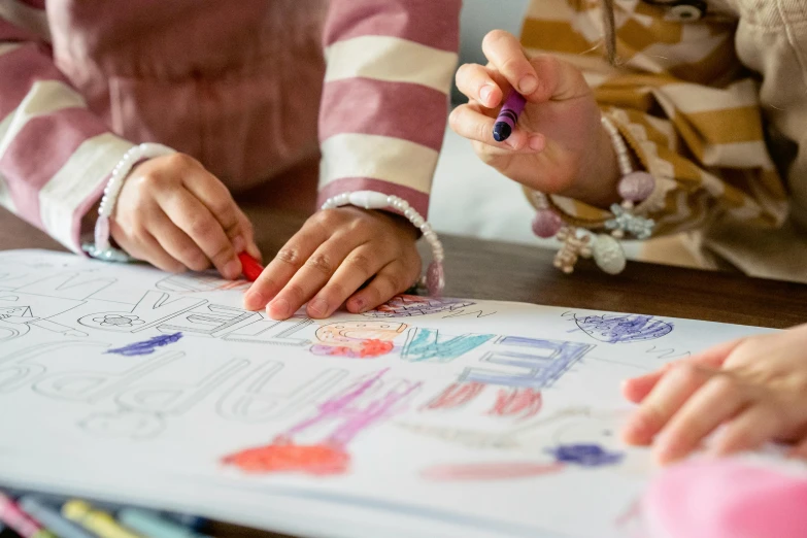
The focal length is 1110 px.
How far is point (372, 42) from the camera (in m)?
0.644
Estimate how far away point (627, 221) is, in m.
0.664
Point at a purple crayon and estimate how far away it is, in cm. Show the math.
Position in the image: (508, 116)
Opposite edges: (497, 141), (518, 93)
Size in pixels = sqrt((518 - 497)**2 + (141 - 93)**2) = 52 px
Physical size ~ 2.6 cm
Depth = focal length * physical size / size in pixels = 1110 * 2.6 / 52 = 55.5 cm
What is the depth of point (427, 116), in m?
0.636
